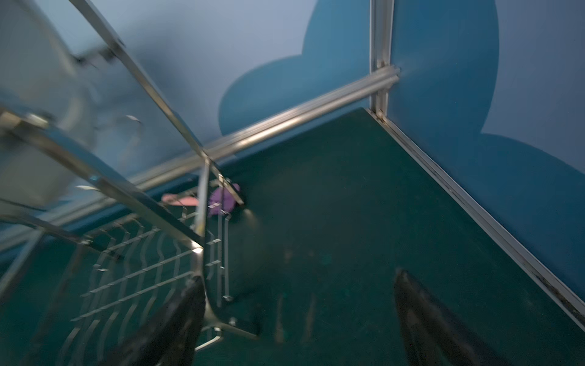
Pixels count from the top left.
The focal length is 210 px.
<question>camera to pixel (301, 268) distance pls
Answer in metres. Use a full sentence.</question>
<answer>Relative to the camera, pixel (301, 268) sits at a depth of 0.340 metres.</answer>
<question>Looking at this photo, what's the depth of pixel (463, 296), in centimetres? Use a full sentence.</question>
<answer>Pixel (463, 296) lies at roughly 27.2 centimetres from the camera.</answer>
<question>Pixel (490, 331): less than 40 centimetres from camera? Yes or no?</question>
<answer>yes</answer>
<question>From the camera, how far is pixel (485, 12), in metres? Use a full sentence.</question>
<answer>The estimated depth of pixel (485, 12) from the camera is 0.258 metres.</answer>
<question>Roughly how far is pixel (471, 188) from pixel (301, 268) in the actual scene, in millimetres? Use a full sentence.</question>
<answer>The straight-line distance between pixel (471, 188) and pixel (301, 268) is 326 millimetres.</answer>
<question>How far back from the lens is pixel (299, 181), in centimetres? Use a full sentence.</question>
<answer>Pixel (299, 181) has a depth from the camera of 45.4 centimetres.</answer>
